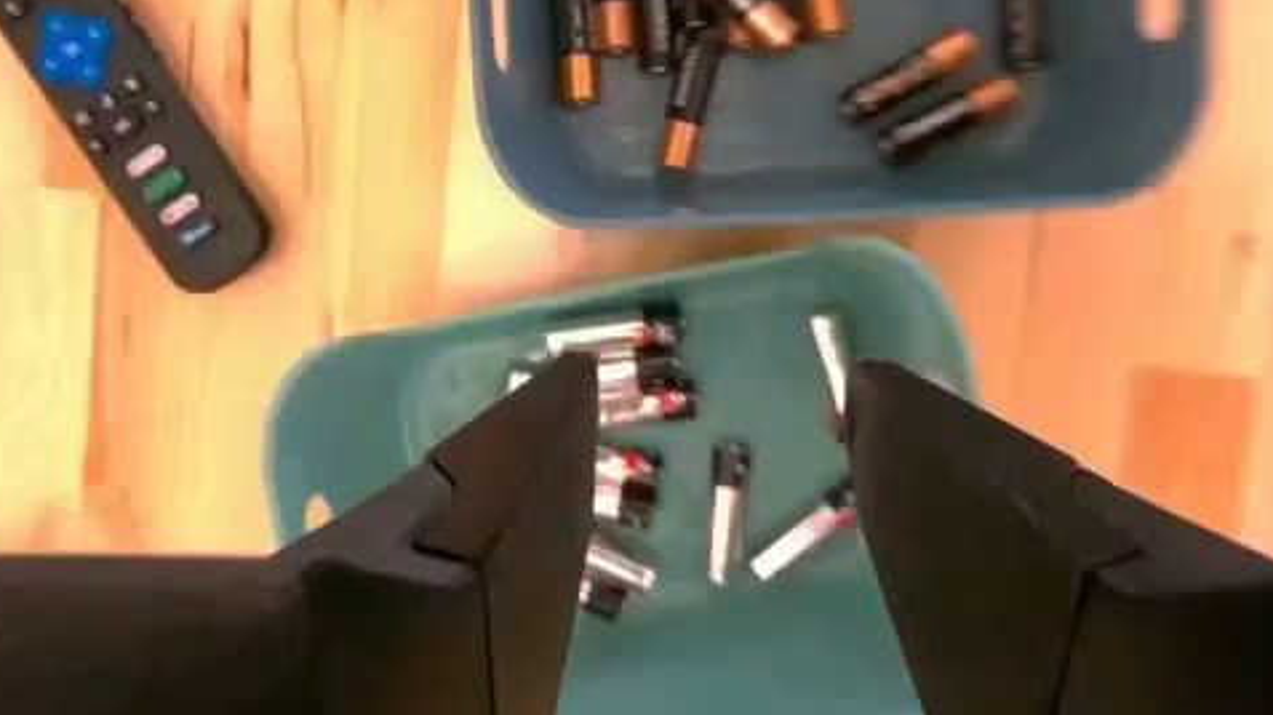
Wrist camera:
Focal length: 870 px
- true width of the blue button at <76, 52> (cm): 2.3
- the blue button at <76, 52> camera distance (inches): 11.8
